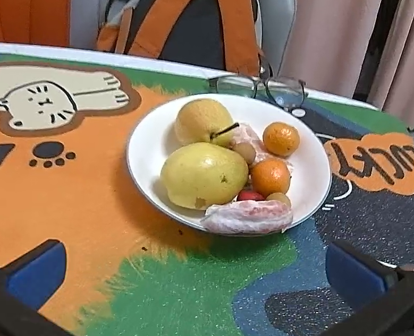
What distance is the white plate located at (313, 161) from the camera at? Roughly 41.1 cm from the viewpoint.
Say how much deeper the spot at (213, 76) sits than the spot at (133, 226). Something like 21.3 cm.
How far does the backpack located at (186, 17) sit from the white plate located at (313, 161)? I get 50.3 cm.
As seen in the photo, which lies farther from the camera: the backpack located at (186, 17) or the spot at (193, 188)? The backpack located at (186, 17) is the more distant one.
